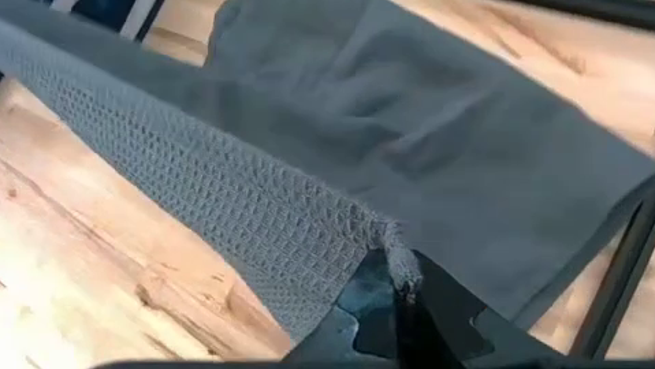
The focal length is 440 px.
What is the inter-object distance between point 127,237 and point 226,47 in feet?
0.840

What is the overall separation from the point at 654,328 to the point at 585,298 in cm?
4.9

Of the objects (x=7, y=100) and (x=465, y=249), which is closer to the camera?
(x=465, y=249)

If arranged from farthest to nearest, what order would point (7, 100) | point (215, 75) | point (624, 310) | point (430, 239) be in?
point (7, 100), point (215, 75), point (430, 239), point (624, 310)

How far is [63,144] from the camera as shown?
624 mm

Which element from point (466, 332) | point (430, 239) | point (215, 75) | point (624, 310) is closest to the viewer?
point (466, 332)

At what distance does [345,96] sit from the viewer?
455 mm

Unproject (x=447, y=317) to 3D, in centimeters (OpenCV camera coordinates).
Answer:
(2.0, 2.2, 7.1)

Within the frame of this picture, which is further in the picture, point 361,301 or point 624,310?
point 624,310

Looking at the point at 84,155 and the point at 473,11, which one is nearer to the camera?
the point at 473,11

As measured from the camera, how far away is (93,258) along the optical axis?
0.551 m

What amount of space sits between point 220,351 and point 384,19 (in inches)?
14.90

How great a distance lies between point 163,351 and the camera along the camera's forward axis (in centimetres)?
47.6

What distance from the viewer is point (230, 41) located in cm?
54.8

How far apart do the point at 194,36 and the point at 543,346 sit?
0.593 meters

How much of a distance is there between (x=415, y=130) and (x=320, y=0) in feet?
0.653

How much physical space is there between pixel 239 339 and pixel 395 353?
414 millimetres

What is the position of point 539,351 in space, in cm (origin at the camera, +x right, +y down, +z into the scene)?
(3.0, 2.4, 6.0)

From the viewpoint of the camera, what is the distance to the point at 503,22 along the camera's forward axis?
41.8 cm

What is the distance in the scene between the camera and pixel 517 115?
388mm

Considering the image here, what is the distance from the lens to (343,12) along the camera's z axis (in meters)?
0.489

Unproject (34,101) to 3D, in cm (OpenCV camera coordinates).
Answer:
(-42.7, -12.0, 67.3)

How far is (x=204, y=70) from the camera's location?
0.542 meters
